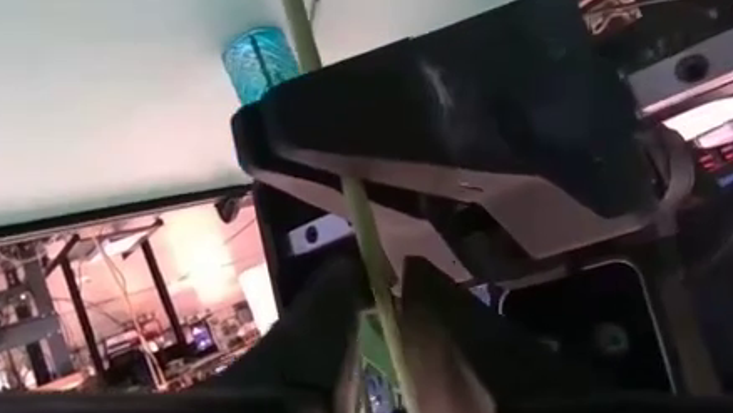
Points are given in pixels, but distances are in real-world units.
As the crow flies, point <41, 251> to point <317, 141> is 335.5 centimeters.
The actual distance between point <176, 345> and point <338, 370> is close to 359.9 centimeters.
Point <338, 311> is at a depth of 7.9 centimeters.
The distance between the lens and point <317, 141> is 10.6 centimeters.
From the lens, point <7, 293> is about 274.6 centimeters away.
